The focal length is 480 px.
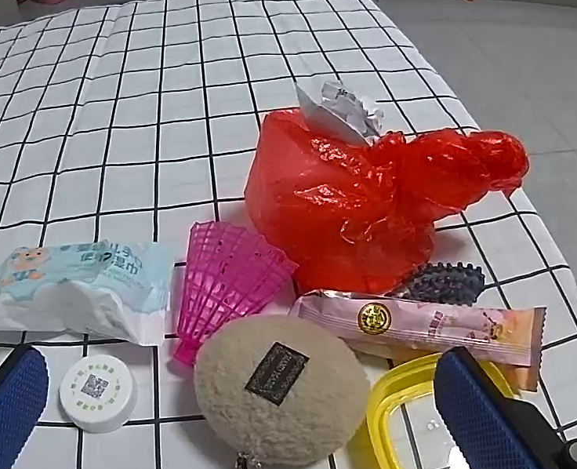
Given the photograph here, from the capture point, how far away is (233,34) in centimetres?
46.4

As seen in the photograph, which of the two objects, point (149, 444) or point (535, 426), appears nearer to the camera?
point (535, 426)

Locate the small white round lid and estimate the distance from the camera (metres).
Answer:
(97, 393), 0.207 metres

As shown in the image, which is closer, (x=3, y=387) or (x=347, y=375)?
(x=3, y=387)

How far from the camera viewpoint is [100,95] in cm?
39.2

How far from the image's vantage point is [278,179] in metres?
0.221

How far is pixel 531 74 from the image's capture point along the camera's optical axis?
1.298 meters

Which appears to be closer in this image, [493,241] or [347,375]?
[347,375]

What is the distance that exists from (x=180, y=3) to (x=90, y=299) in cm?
44.2

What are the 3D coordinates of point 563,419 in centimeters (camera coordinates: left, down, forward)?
(-14.3, 9.5, 20.5)

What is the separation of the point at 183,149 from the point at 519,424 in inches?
12.00

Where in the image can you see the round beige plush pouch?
[281,390]

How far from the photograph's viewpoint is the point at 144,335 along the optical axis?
0.726 ft

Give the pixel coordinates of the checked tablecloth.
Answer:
(85, 129)

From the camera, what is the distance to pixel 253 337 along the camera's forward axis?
19.8 cm

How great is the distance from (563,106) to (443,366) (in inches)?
54.39

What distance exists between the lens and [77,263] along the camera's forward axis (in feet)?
0.742

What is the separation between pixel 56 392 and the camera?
216 millimetres

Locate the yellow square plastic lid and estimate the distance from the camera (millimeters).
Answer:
(422, 435), 207 millimeters

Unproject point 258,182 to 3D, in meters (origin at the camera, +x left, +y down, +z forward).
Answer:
(0.015, -0.026, 0.235)
